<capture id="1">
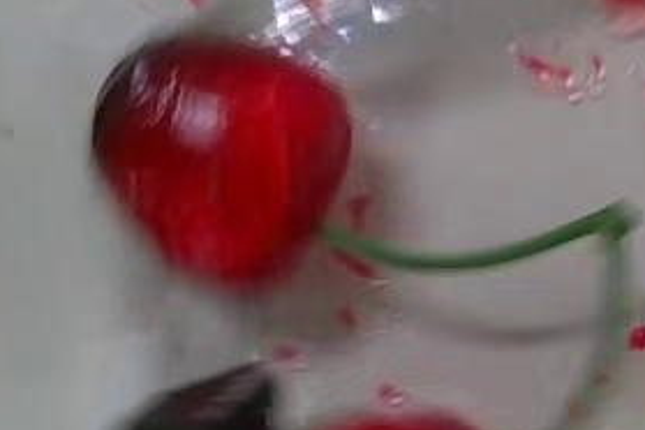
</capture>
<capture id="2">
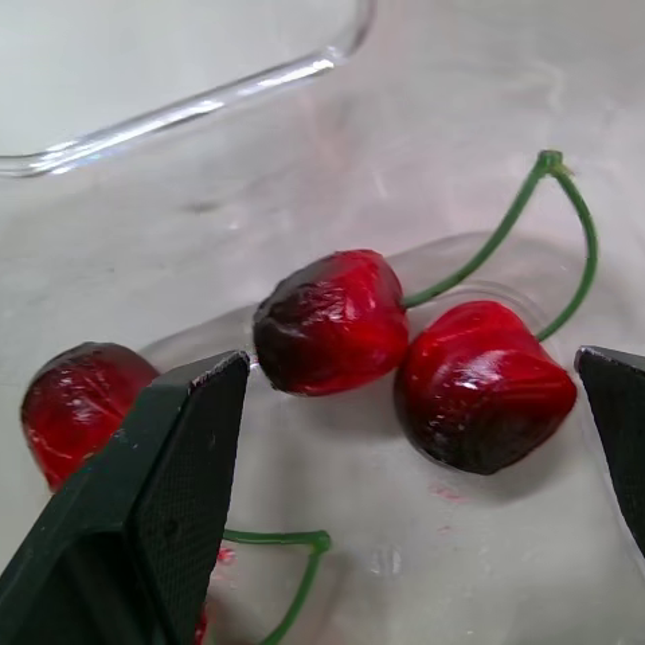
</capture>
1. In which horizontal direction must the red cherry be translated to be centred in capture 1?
right
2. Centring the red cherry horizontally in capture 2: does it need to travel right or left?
left
